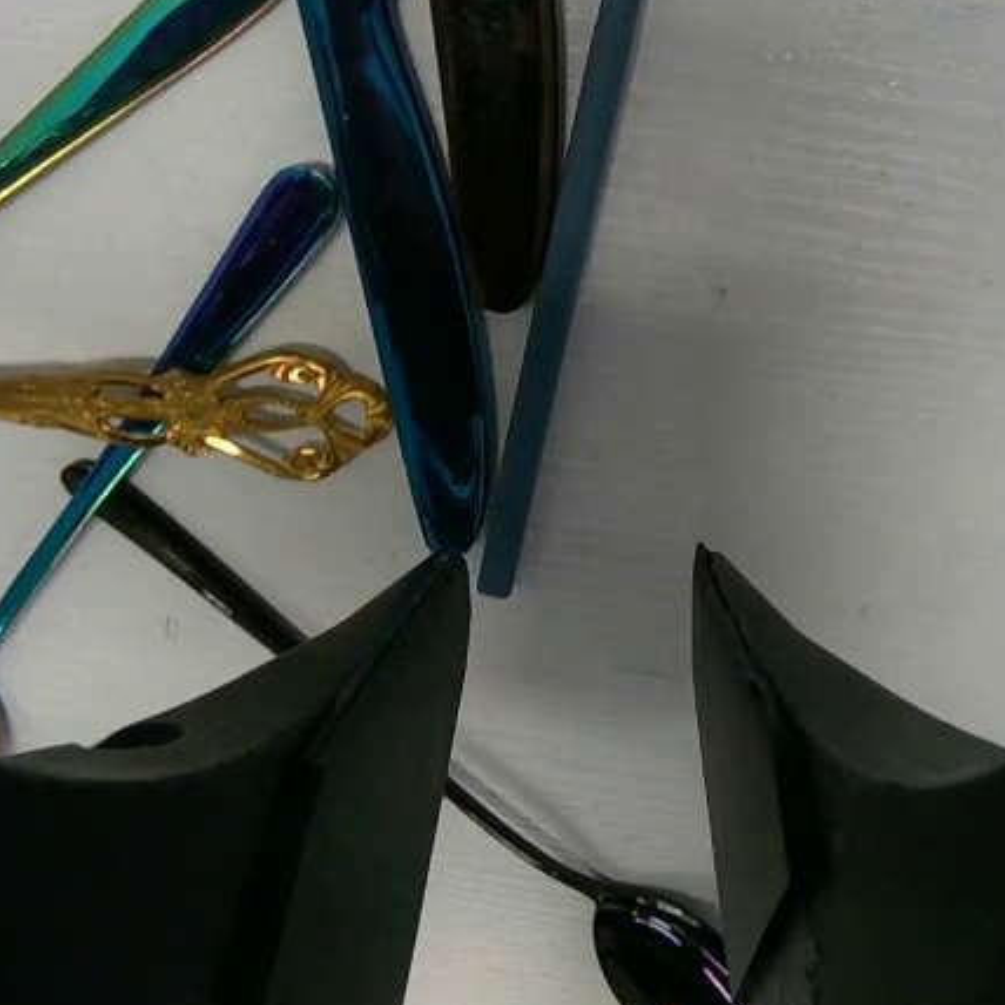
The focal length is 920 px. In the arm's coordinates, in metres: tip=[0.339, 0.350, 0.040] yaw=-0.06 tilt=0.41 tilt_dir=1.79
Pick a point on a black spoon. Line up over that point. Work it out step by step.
Black spoon: pixel (660, 956)
Where the gripper would land: (599, 501)
Error right in the picture ≈ 0.016 m
Error up in the picture ≈ -0.121 m
Picture right, in the arm's axes = (cos(yaw), sin(yaw)) = (cos(-0.06), sin(-0.06)) = (0.998, -0.060)
Picture up, in the arm's axes = (-sin(yaw), cos(yaw)) = (0.060, 0.998)
Move = error right * picture right + error up * picture up = 0.016 * (0.998, -0.060) + (-0.121) * (0.060, 0.998) = (0.009, -0.122) m
Goal = tip + move = (0.339, 0.350) + (0.009, -0.122) = (0.348, 0.228) m
Length of the move = sqrt(0.009^2 + (-0.122)^2) = 0.122 m
Lined up before the move (within 0.02 m)? 0.122 >= 0.02, so no
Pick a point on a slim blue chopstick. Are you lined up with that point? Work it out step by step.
Slim blue chopstick: pixel (614, 36)
Where the gripper would land: (599, 501)
Error right in the picture ≈ 0.003 m
Error up in the picture ≈ 0.078 m
Picture right, in the arm's axes = (cos(yaw), sin(yaw)) = (cos(-0.06), sin(-0.06)) = (0.998, -0.060)
Picture up, in the arm's axes = (-sin(yaw), cos(yaw)) = (0.060, 0.998)
Move = error right * picture right + error up * picture up = 0.003 * (0.998, -0.060) + 0.078 * (0.060, 0.998) = (0.008, 0.078) m
Goal = tip + move = (0.339, 0.350) + (0.008, 0.078) = (0.347, 0.428) m
Length of the move = sqrt(0.008^2 + 0.078^2) = 0.078 m
Lined up (within 0.02 m)? 0.078 >= 0.02, so no
